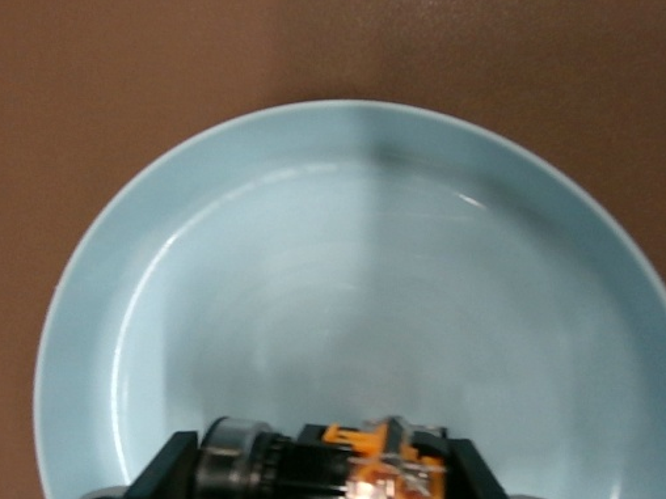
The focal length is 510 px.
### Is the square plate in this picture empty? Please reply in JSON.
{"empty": true, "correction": "The plate is round, not square."}

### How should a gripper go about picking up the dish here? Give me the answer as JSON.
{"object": "plate", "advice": "Grasp it gently by the rim, keep it level while lifting, and avoid squeezing hard because the glossy surface may be slippery."}

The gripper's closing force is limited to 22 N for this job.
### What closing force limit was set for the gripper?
22 N

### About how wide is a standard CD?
About 12 cm across

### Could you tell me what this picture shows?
An empty, glossy light blue plate sits on a brown surface, with black and orange gripper parts visible at the bottom edge.

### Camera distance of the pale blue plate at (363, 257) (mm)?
Roughly 147 millimetres.

